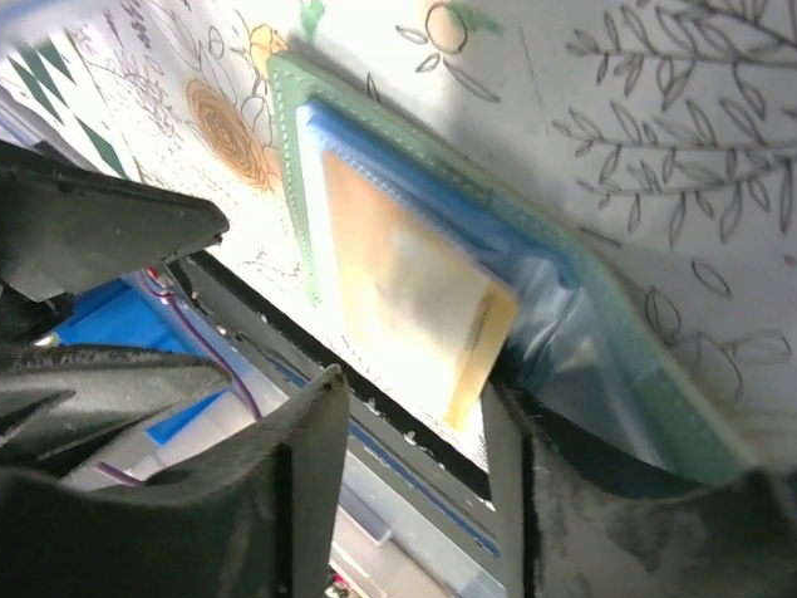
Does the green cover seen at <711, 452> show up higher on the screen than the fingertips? No
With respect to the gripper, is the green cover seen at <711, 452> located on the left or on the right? Right!
